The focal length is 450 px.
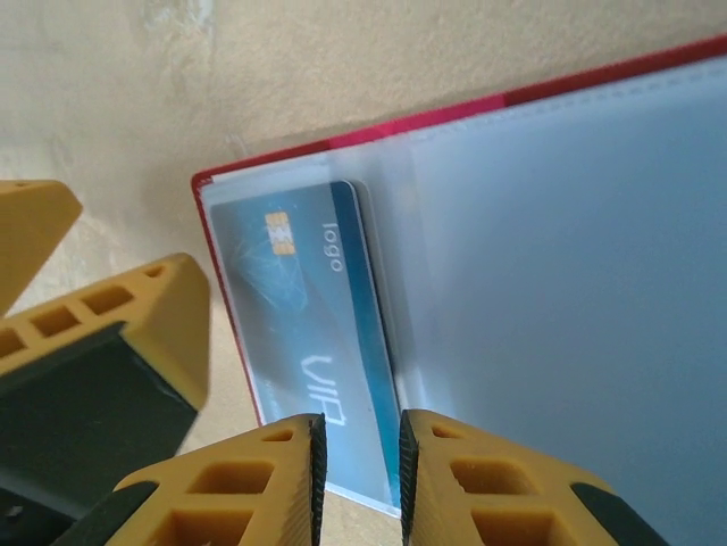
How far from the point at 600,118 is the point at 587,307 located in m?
0.032

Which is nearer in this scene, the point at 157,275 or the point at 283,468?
the point at 283,468

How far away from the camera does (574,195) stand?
77 mm

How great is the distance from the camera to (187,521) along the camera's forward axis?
0.196 ft

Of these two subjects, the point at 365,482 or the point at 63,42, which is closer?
the point at 365,482

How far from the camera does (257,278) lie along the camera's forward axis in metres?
0.125

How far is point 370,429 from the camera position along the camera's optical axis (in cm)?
11.7

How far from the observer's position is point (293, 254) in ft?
0.375

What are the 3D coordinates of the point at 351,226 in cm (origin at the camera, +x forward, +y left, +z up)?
(10.3, 0.2, 1.0)

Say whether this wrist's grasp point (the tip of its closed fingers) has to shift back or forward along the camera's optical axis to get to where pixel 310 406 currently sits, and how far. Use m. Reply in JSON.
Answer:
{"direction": "forward", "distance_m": 0.035}

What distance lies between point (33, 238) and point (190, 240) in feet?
0.237

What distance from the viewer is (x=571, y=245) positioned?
0.079m

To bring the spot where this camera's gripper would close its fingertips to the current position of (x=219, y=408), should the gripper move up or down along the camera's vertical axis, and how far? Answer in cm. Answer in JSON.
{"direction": "down", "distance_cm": 2.5}

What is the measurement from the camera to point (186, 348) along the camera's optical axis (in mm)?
113

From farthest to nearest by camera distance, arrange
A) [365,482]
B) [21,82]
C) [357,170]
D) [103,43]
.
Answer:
[21,82] > [103,43] > [365,482] > [357,170]

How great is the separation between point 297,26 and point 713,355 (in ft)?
0.350

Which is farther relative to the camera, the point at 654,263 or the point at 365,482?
the point at 365,482

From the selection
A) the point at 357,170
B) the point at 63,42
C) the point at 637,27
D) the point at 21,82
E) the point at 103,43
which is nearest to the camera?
the point at 637,27

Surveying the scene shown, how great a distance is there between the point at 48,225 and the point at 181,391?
12.2 cm

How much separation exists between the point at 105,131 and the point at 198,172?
6.9 centimetres

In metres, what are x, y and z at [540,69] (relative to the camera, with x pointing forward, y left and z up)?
(0.075, -0.030, 0.034)

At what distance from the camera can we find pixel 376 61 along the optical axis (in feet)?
0.311

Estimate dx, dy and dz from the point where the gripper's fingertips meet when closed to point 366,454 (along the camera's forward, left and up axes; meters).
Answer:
(0.026, -0.001, -0.015)

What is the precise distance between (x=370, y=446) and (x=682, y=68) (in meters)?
0.103

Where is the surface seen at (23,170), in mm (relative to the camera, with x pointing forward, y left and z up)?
(273, 208, 62)

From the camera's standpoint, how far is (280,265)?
11.8cm

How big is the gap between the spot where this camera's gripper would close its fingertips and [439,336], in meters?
0.027
